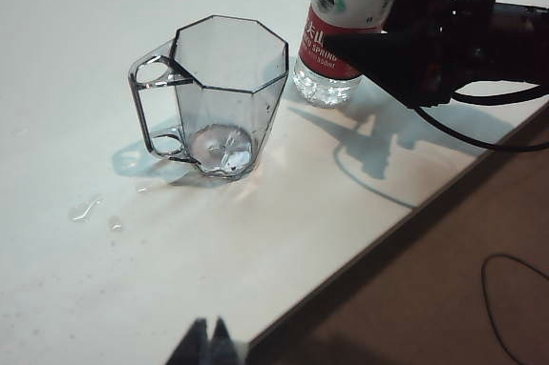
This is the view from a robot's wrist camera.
Q1. Scanning the image column by column from left to right, which do you reach first, the mug or the bottle at <348, 10>?
A1. The mug

Q2. If this photo were rotated 180 degrees, which would then sit nearer the bottom edge, the bottle at <348, 10> or the mug?
A2. The bottle

Q3. Project the centers of the mug and the bottle at <348, 10> onto the image's horizontal axis. Which end of the resulting interval, right or left, comes from the bottle at <348, 10>?
A3. Right

